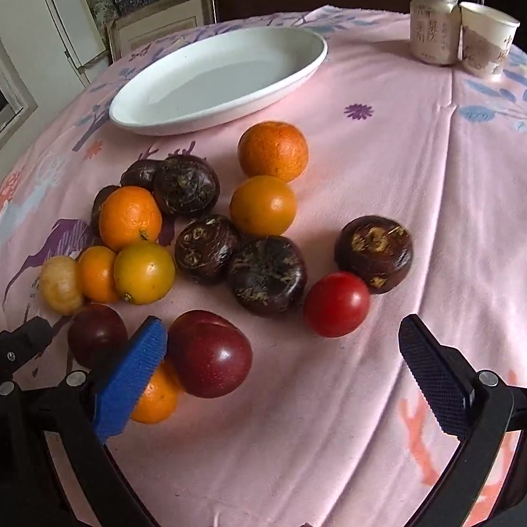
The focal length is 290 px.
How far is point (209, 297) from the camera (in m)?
0.158
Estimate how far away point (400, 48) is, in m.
0.302
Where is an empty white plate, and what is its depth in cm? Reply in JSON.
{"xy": [169, 123], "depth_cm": 20.7}
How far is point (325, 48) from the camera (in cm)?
24.8
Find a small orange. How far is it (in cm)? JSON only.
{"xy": [154, 395], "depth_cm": 10.6}
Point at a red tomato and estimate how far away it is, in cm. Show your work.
Position in the image: (337, 303)
Endpoints: (316, 333), (357, 276)
Apparent size = √((357 - 316)² + (333 - 276)²) = 70 px
Real size ≈ 3.1 cm
Distance = focal length × real size / apparent size = 290 × 3.1 / 70 = 12.8 cm
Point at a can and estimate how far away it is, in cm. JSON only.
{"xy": [432, 29], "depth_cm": 23.3}
